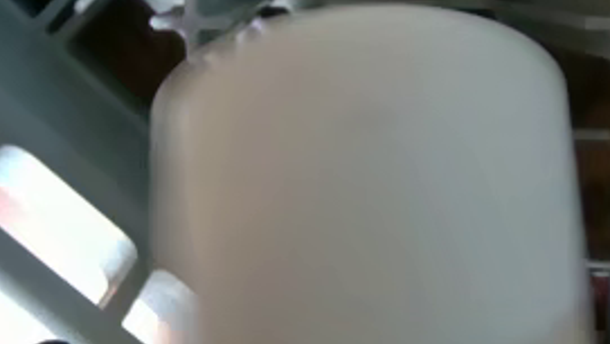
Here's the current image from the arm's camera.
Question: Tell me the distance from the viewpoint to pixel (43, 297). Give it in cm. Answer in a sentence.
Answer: In camera coordinates, pixel (43, 297) has a depth of 13 cm.

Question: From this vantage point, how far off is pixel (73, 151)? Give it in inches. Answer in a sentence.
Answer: Pixel (73, 151) has a depth from the camera of 7 in.

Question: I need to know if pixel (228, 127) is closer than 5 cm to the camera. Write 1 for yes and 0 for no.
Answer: 0

